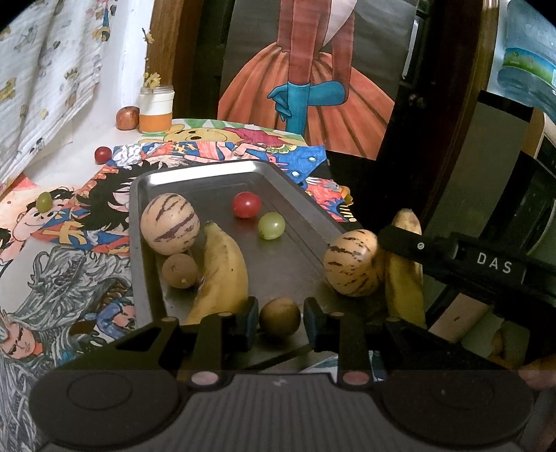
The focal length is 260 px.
[request] Estimate depth: the point at x=118, y=333.
[reply] 13.7 cm
[request] I want to know how far the point at x=404, y=329 is from the camera.
[reply] 8.4 cm
[request] Work out how far the point at x=89, y=165 is from the camera's viewpoint.
[reply] 33.6 cm
[request] Using depth, how far is the point at x=404, y=329 from the point at x=266, y=270?
[reply] 15.2 cm
[request] is the point at x=131, y=114 more distant from the lens than the point at x=168, y=165
(yes/no)
[reply] yes
